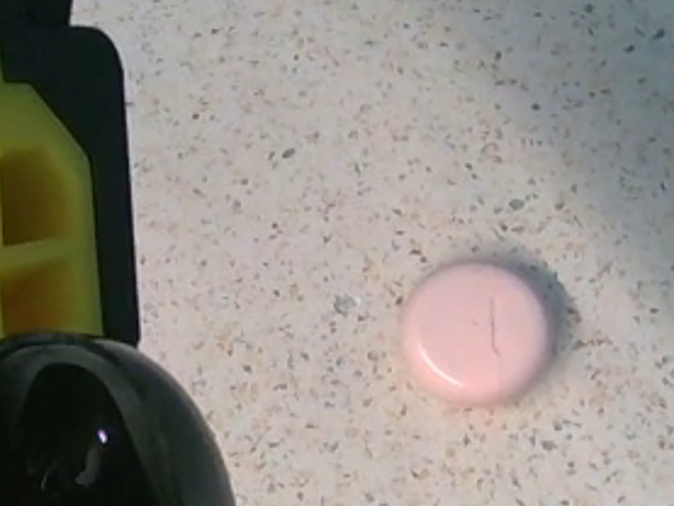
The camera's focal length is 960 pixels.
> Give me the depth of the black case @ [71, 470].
Roughly 8.3cm.
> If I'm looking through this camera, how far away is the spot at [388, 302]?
Roughly 34.4cm.
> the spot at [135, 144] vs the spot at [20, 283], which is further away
The spot at [135, 144].
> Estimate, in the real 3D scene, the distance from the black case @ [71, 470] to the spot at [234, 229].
Roughly 27.7cm.
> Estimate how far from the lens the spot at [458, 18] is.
Roughly 38.1cm.
